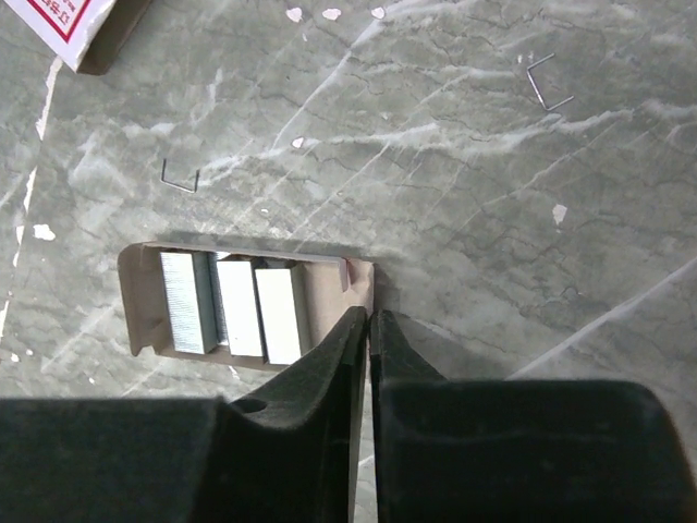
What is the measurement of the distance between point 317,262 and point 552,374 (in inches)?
3.21

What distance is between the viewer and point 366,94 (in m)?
0.134

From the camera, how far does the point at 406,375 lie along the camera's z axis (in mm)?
89

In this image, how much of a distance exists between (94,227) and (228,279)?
5.8 cm

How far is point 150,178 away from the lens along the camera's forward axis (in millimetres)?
162

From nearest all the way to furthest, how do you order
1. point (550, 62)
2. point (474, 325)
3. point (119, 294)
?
point (550, 62), point (474, 325), point (119, 294)

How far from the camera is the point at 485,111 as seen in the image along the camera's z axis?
4.98 inches

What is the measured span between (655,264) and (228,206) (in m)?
0.130

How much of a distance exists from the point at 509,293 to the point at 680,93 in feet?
0.226

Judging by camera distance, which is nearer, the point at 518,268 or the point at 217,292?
the point at 518,268

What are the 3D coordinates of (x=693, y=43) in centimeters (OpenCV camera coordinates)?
(8.5, -5.4, 10.8)

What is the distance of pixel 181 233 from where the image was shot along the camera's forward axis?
0.540ft

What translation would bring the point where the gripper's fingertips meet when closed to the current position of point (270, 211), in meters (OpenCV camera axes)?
(-0.032, -0.034, 0.004)

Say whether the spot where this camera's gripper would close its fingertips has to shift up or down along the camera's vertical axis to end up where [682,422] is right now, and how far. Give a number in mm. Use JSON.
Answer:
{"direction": "down", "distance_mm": 31}

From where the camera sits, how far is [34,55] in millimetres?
161

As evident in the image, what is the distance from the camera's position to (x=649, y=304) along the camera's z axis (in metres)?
0.128

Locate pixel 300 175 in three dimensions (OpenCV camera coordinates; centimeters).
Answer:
(-1.5, -2.6, 14.7)

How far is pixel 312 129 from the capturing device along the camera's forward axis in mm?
142

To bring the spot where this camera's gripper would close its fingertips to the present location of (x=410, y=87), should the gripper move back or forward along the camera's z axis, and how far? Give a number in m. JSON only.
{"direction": "back", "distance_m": 0.019}

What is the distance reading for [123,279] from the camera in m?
0.161

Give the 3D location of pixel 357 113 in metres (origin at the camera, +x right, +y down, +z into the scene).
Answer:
(0.003, -0.043, 0.137)

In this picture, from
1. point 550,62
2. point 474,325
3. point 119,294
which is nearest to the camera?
point 550,62

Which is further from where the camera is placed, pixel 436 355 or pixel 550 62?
pixel 436 355

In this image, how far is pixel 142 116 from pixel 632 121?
0.478ft

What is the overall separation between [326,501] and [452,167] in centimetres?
9.3

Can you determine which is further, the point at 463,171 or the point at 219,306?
the point at 219,306

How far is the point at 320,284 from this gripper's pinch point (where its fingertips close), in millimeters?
20
